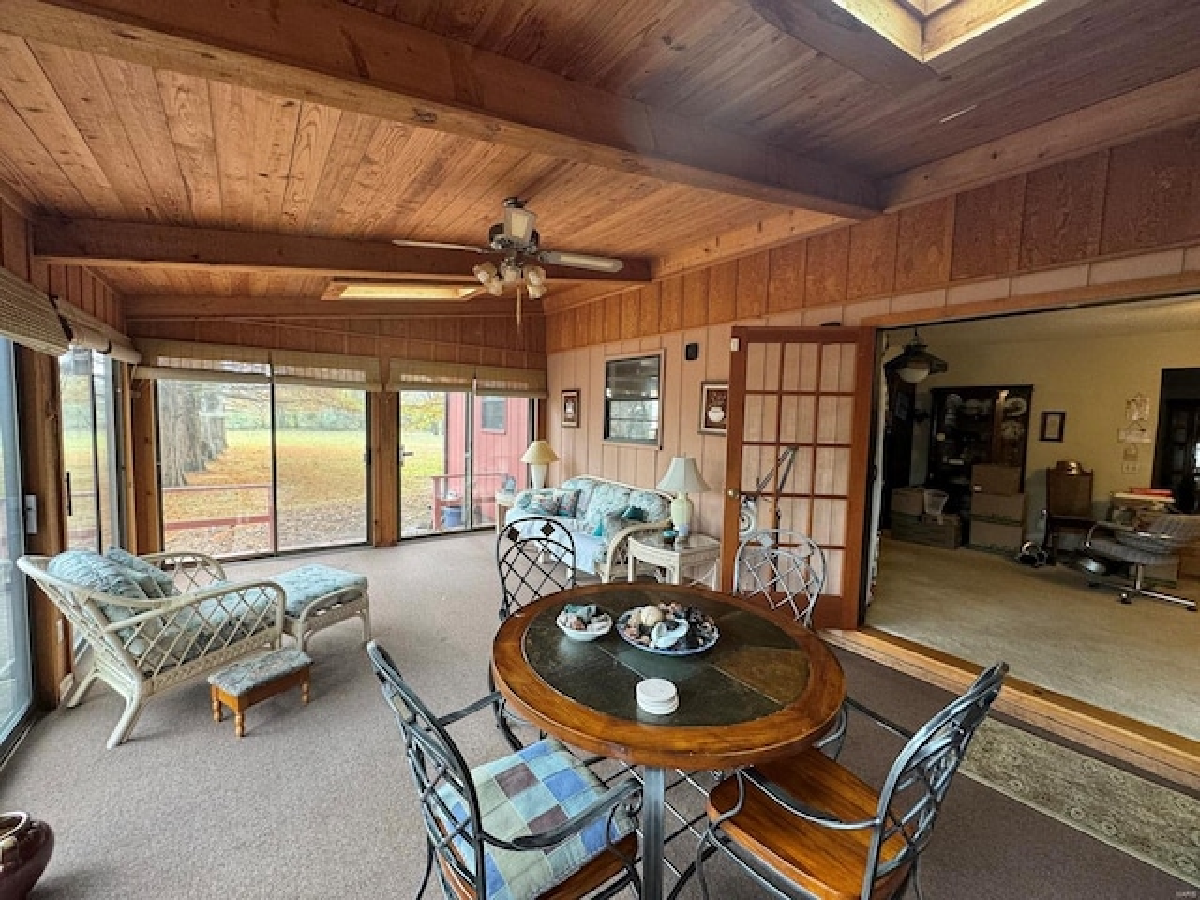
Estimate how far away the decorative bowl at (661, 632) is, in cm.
175.0
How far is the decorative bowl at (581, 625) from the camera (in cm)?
182.7
